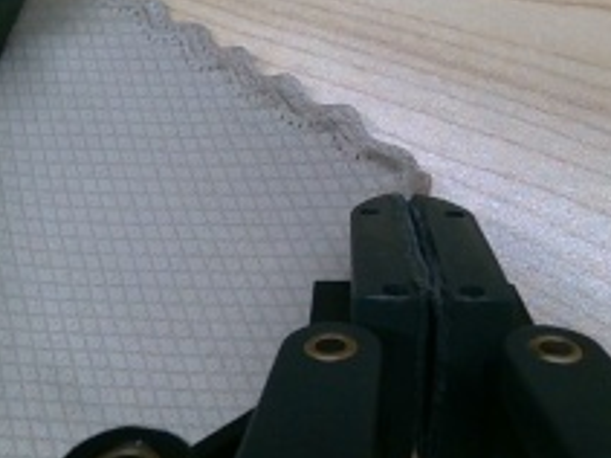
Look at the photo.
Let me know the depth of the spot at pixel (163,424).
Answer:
9.6 centimetres
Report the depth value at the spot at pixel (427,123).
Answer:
12.2 centimetres
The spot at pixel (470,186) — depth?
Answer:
11.6 centimetres
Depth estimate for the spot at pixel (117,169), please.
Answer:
13.1 centimetres
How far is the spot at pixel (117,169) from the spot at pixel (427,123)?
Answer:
6.3 centimetres
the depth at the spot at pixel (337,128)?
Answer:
11.3 centimetres
